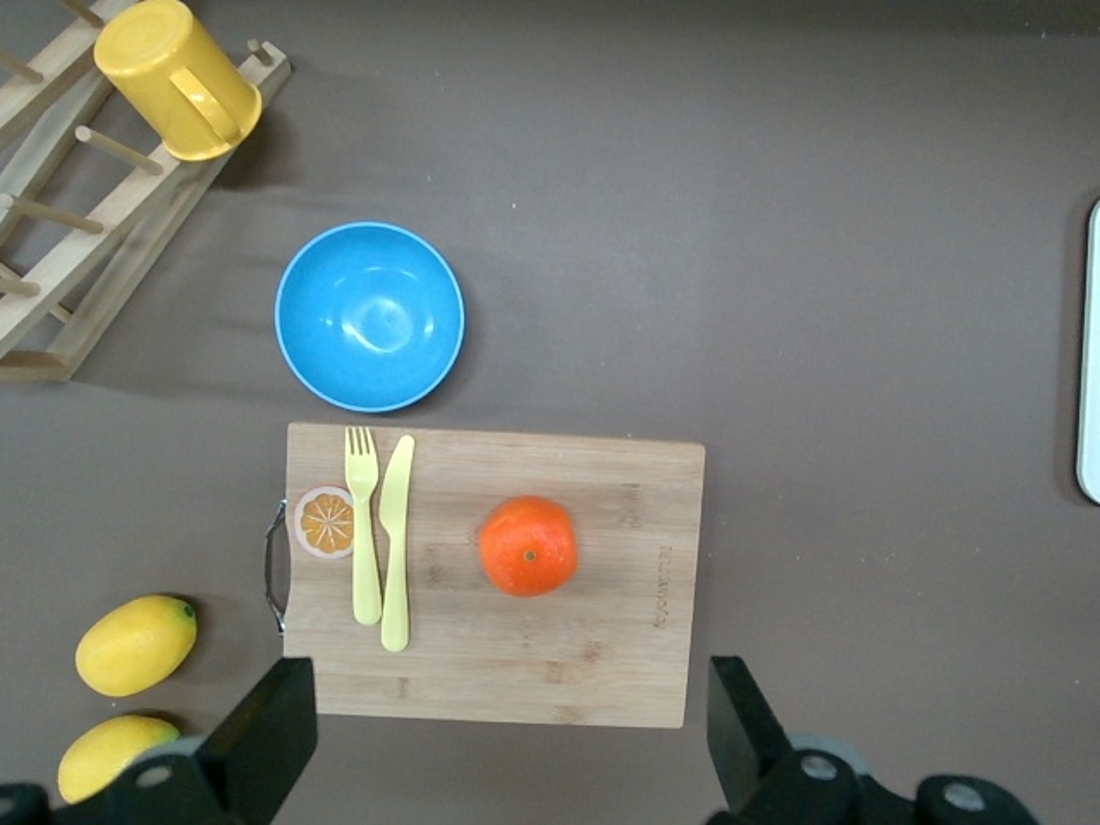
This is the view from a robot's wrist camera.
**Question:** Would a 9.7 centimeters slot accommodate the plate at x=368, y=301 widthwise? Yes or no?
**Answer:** No

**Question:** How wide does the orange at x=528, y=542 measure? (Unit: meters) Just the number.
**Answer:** 0.068

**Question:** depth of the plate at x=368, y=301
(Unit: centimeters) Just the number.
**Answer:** 50.7

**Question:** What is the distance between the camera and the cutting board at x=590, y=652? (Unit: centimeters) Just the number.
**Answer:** 53.9

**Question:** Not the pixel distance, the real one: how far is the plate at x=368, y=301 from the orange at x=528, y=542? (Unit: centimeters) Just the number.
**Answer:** 21.8

